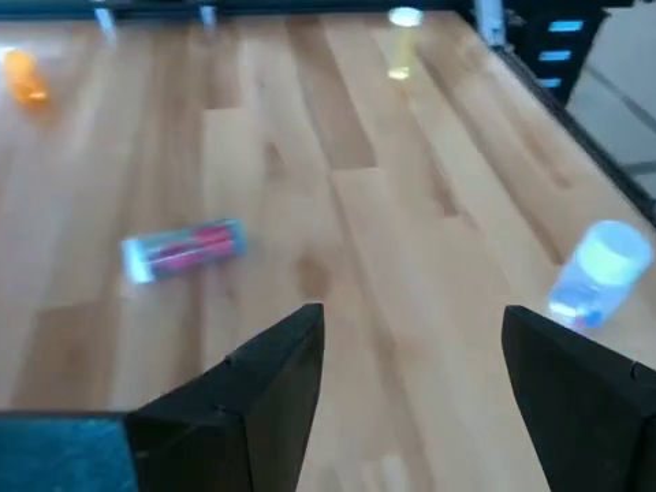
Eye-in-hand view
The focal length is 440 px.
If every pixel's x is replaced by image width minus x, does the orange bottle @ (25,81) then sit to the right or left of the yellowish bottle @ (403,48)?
right
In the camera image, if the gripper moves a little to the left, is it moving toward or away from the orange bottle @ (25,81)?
toward
